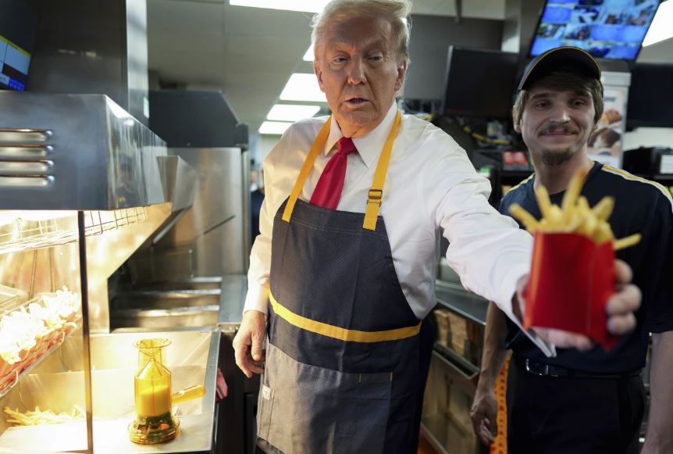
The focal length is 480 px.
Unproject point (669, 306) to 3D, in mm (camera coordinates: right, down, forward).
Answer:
(917, 219, 1316)

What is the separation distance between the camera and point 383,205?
1246 millimetres

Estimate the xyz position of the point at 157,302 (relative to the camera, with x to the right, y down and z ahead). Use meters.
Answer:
(-1.09, 0.46, 2.90)

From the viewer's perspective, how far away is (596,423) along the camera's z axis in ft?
4.56

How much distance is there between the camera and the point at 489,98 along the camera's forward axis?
3328mm

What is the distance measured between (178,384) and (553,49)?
1.72 m

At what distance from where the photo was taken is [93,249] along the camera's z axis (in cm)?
202

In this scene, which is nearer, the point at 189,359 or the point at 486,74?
the point at 189,359

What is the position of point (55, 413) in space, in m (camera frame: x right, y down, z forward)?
(-0.92, 0.61, 1.56)

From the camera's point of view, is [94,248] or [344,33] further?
[94,248]

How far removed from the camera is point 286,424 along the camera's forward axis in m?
1.32

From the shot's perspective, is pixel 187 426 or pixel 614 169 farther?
pixel 614 169

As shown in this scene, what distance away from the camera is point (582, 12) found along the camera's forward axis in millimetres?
3213

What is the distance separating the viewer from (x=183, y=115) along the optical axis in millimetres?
3633

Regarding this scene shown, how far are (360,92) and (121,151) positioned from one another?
614mm

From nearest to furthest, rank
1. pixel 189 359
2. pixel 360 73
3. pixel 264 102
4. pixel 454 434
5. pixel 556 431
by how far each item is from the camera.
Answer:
pixel 360 73 < pixel 556 431 < pixel 189 359 < pixel 454 434 < pixel 264 102

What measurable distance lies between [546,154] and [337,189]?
0.68 m

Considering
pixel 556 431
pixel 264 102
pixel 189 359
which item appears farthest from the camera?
pixel 264 102

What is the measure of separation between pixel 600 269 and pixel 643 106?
3.93m

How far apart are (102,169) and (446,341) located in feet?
8.75

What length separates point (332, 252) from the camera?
4.12 ft

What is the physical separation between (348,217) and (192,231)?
2475mm

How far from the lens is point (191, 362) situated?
1.99 meters
